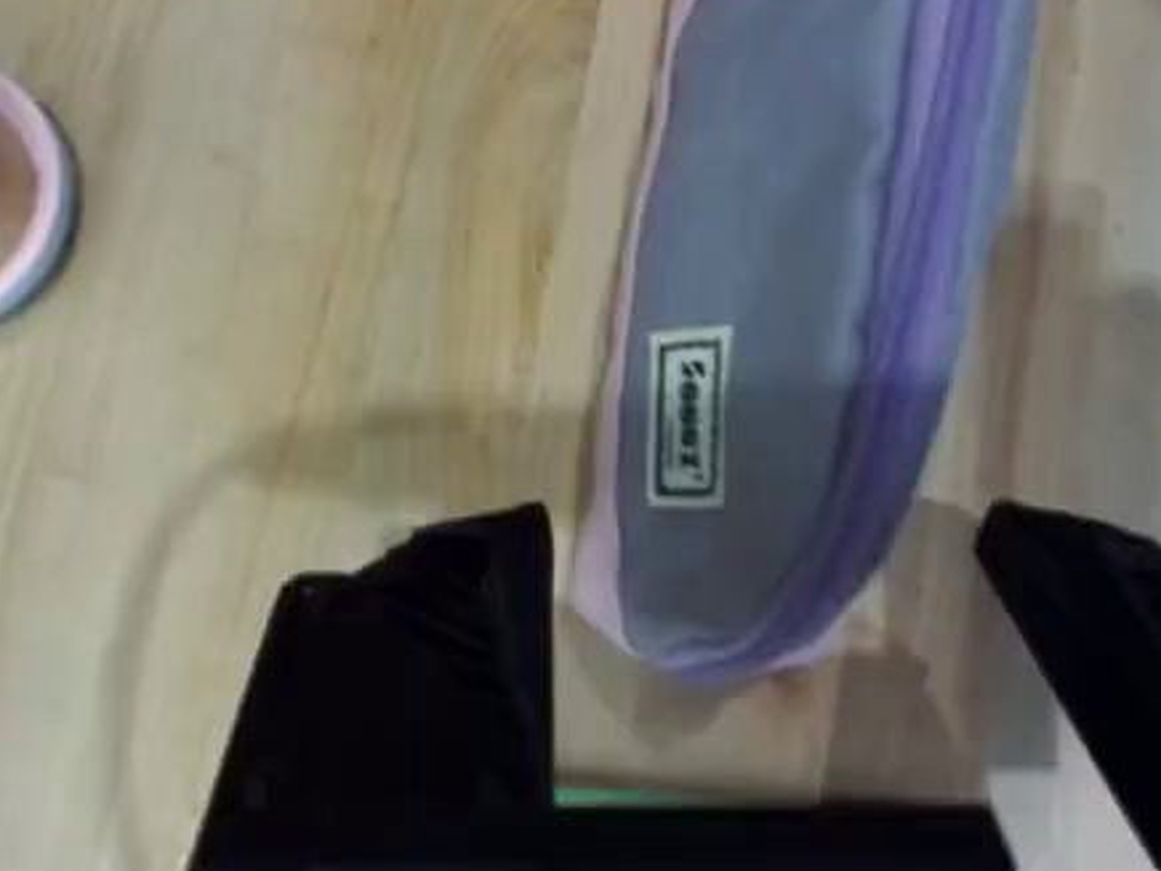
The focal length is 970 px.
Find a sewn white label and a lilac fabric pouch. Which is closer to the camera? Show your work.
Sewn white label: at (688, 350), depth ≈ 21.8 cm
Lilac fabric pouch: at (840, 91), depth ≈ 19.2 cm
Depths: 19.2 < 21.8
Closer to the camera: lilac fabric pouch
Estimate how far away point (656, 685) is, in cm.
26.4
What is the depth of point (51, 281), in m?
0.283
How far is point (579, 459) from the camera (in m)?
0.272
